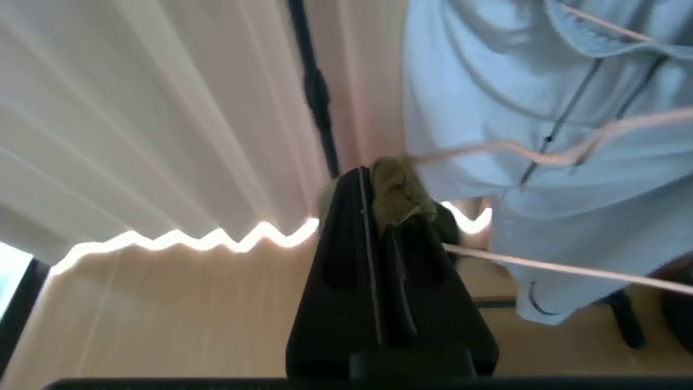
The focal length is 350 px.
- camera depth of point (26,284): 1306 millimetres
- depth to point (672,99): 323 millimetres
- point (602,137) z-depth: 389 millimetres
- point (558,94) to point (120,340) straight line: 1441 millimetres
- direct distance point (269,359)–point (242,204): 498 millimetres
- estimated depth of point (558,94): 422 millimetres
